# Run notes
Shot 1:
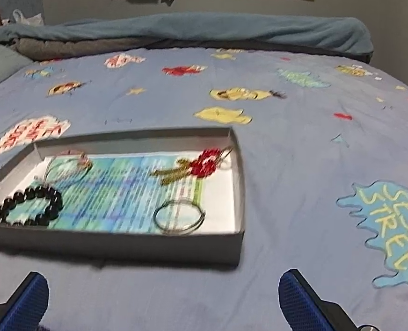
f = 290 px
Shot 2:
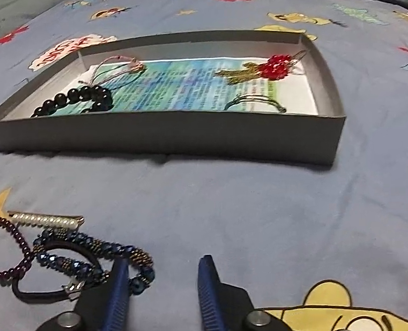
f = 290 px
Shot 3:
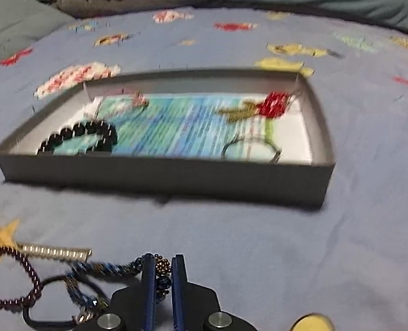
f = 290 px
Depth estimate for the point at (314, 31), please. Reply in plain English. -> The camera is separated from the point at (314, 31) by 71.1 centimetres.
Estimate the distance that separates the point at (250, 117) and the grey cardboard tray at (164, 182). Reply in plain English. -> The distance from the point at (250, 117) to the grey cardboard tray at (164, 182) is 14.0 centimetres.
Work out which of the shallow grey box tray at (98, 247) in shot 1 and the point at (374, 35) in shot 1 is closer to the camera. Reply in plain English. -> Between the shallow grey box tray at (98, 247) in shot 1 and the point at (374, 35) in shot 1, the one that comes first in depth is the shallow grey box tray at (98, 247) in shot 1.
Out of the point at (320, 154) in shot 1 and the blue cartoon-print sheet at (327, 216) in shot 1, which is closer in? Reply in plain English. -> When the point at (320, 154) in shot 1 and the blue cartoon-print sheet at (327, 216) in shot 1 are compared by distance to the camera, the closer is the blue cartoon-print sheet at (327, 216) in shot 1.
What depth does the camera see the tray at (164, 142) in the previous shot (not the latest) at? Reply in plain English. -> By my estimate, the tray at (164, 142) in the previous shot (not the latest) is 18.6 centimetres from the camera.
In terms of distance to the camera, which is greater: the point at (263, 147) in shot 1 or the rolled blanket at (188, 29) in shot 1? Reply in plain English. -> Of the point at (263, 147) in shot 1 and the rolled blanket at (188, 29) in shot 1, the one sitting further away is the rolled blanket at (188, 29) in shot 1.
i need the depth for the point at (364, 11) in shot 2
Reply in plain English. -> The camera's distance to the point at (364, 11) in shot 2 comes out to 61.3 centimetres.
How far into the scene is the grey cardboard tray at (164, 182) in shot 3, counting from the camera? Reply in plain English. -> From where the picture was taken, the grey cardboard tray at (164, 182) in shot 3 is about 19.9 centimetres away.
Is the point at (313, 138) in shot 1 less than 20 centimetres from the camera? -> No.
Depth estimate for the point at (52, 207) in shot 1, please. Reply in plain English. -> Relative to the camera, the point at (52, 207) in shot 1 sits at a depth of 26.8 centimetres.
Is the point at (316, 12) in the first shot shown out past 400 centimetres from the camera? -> No.
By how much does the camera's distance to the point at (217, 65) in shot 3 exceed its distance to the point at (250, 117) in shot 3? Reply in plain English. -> Along the depth axis, the point at (217, 65) in shot 3 lies beyond the point at (250, 117) in shot 3 by 15.7 centimetres.
